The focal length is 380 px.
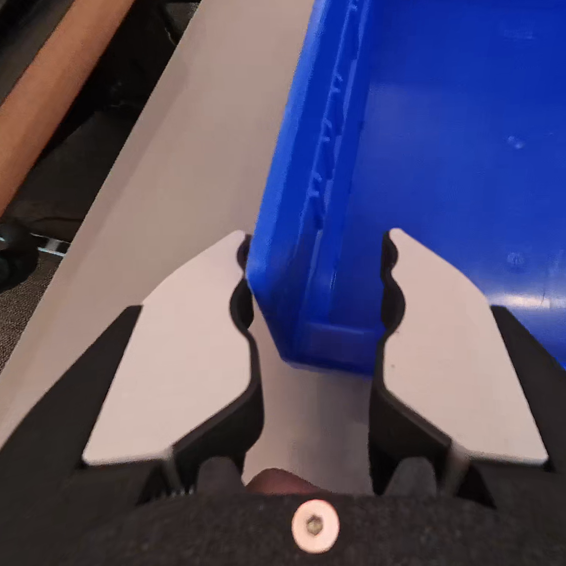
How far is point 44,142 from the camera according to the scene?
0.226 metres

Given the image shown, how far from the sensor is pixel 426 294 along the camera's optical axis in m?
0.092

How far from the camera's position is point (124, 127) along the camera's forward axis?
26.5 cm

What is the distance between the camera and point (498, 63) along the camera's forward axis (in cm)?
22.3

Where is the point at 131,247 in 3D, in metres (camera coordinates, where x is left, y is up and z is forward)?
(0.081, 0.021, 0.220)

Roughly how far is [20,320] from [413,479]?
1.198m

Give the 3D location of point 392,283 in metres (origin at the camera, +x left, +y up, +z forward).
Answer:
(-0.030, 0.000, 0.097)

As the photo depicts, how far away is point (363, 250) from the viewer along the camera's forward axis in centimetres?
19.9

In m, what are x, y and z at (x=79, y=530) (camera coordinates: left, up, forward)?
(0.027, -0.033, 0.057)

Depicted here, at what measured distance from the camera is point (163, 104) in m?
0.250

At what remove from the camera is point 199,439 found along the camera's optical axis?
67mm

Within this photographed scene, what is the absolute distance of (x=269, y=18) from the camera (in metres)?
0.264

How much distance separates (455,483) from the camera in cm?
6.4
